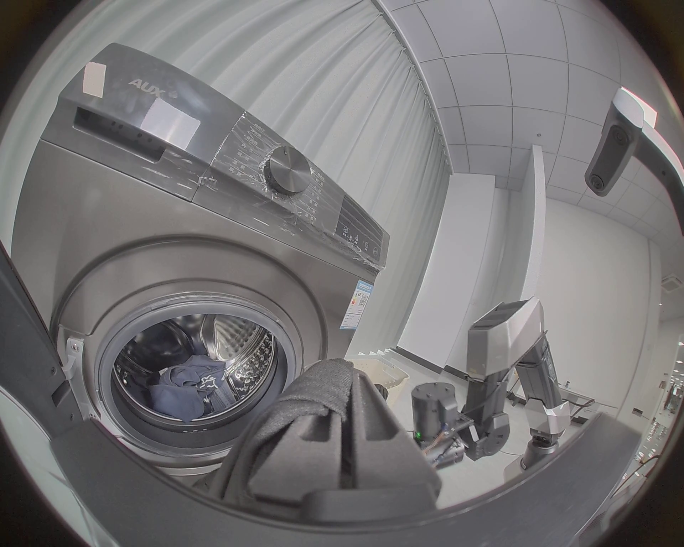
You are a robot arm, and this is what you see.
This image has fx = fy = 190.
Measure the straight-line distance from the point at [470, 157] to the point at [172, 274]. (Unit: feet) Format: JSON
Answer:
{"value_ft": 10.9}
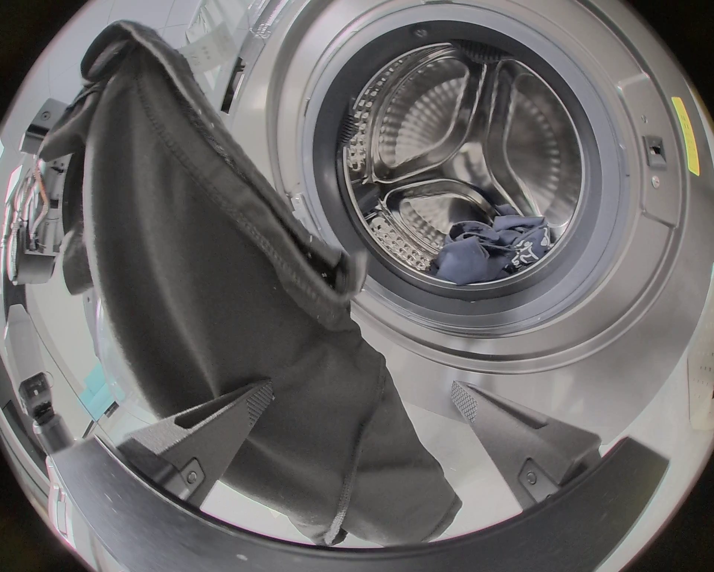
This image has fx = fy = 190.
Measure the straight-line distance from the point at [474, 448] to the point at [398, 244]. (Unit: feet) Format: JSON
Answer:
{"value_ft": 1.7}
